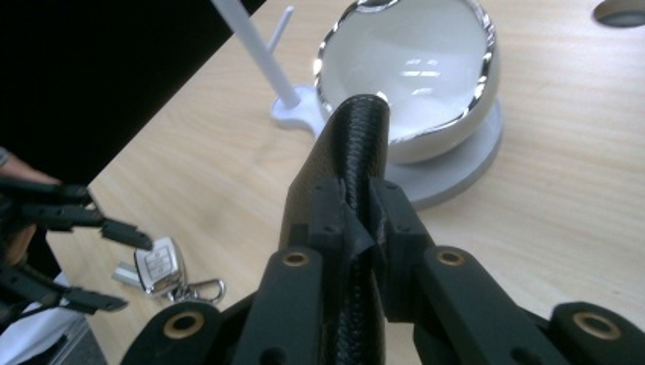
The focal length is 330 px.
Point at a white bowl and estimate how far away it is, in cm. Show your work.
Location: (406, 50)
Endpoints: (317, 81), (498, 81)
Size in the image = 498 - 317 = 181 px
Real size: about 12.7 cm
Distance = focal length * real size / size in the image = 330 * 12.7 / 181 = 23.2 cm
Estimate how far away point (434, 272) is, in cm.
6.5
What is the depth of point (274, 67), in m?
0.354
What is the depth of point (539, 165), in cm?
24.8
